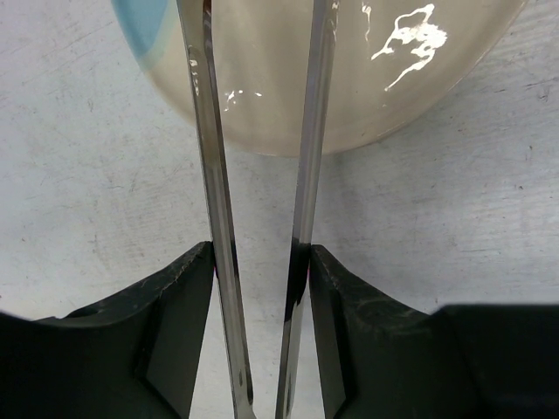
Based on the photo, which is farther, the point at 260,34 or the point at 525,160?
the point at 260,34

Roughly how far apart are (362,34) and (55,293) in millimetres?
344

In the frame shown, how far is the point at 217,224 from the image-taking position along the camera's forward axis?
145 millimetres

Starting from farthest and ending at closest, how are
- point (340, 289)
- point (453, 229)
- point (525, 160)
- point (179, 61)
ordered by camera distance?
point (179, 61) > point (453, 229) > point (525, 160) > point (340, 289)

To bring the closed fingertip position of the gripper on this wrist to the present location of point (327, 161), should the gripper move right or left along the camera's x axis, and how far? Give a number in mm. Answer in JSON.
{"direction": "right", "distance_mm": 35}

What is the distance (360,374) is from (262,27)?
6.44 inches

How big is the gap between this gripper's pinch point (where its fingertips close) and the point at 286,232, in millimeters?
58

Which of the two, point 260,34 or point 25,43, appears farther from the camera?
point 25,43

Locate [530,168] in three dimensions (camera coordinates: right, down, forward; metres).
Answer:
(0.112, -0.019, 0.148)

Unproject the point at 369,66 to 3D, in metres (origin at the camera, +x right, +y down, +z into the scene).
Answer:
(0.044, -0.066, 0.155)

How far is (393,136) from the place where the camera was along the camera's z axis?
16.6 cm

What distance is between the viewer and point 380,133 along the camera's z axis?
0.16 meters

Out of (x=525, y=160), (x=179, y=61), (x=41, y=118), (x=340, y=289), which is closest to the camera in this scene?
(x=340, y=289)

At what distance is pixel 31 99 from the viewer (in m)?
0.26

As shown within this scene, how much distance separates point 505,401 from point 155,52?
21.7 cm

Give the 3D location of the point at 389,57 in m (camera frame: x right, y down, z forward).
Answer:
(0.051, -0.069, 0.151)

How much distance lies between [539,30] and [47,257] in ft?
1.24

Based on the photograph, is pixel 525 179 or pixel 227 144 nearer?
pixel 525 179

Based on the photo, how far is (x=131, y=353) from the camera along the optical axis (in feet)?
0.22

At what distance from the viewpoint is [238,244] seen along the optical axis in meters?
0.22

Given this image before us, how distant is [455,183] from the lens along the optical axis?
161 millimetres

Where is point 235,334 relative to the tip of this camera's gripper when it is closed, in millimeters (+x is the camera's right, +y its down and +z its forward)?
(-13, 43, 18)

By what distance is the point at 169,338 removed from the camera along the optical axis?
0.09 metres

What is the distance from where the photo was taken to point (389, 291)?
19.1 cm

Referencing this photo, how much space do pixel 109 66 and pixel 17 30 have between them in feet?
0.29

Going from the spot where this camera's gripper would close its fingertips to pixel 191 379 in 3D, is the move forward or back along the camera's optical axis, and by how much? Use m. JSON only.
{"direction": "back", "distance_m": 0.038}
